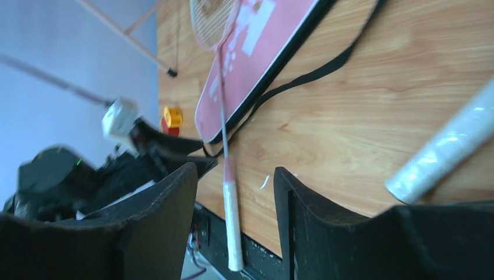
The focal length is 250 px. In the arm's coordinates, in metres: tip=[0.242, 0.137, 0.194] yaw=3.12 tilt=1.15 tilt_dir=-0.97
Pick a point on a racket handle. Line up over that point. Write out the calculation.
Racket handle: at (235, 256)
Spot straight below the gripper: (380, 150)
Offset right in the image: about -0.250 m
Offset up in the image: about -0.210 m
Image right, in the arm's axes = (cos(yaw), sin(yaw)) = (cos(3.12), sin(3.12)) = (-1.000, 0.022)
Image up, in the arm's axes = (-sin(yaw), cos(yaw)) = (-0.022, -1.000)
Move = offset right * image right + offset up * image up = -0.250 * (-1.000, 0.022) + (-0.210) * (-0.022, -1.000) = (0.255, 0.204) m
Goal = tip + move = (0.242, 0.137) + (0.255, 0.204) = (0.497, 0.341) m
Length of the move = sqrt(0.255^2 + 0.204^2) = 0.327 m
Lined up before the move (within 0.02 m)? 0.327 >= 0.02, so no
